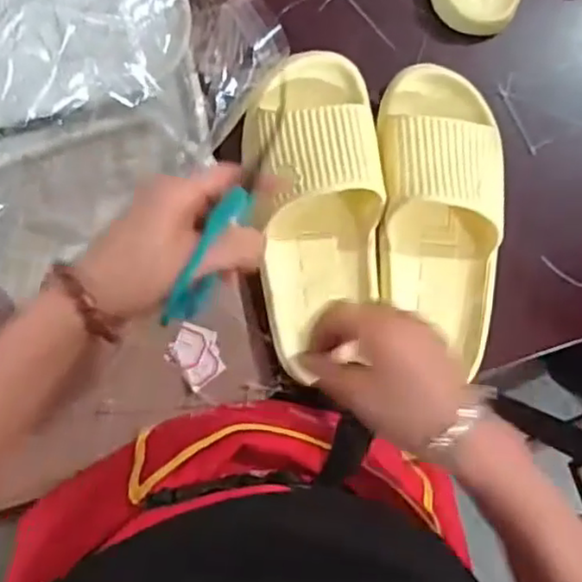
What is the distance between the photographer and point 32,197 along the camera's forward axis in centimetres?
40.1

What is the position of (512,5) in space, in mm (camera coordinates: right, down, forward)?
(194, -249, 534)

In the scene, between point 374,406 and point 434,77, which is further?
point 434,77

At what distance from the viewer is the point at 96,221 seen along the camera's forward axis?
437 mm

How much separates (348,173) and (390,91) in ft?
0.318

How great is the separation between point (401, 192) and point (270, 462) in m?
0.218

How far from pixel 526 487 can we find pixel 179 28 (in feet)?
1.066

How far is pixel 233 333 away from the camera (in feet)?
1.735

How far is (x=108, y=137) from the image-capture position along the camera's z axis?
0.428m

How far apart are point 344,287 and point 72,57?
26.1 cm

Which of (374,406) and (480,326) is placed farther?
(480,326)

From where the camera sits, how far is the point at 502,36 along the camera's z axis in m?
0.551

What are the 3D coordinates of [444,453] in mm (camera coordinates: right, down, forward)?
(80, 83, 341)

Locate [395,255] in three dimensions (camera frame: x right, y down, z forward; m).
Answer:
(0.086, -0.030, 0.527)

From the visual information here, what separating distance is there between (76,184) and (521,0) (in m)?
0.407

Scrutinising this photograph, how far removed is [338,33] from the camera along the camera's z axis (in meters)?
0.534

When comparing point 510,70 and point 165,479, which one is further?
point 510,70

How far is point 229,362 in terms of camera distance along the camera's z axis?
1.733 ft

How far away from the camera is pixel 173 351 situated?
20.51 inches

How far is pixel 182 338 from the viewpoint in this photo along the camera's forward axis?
20.55 inches

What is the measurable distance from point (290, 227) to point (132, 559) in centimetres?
29.5
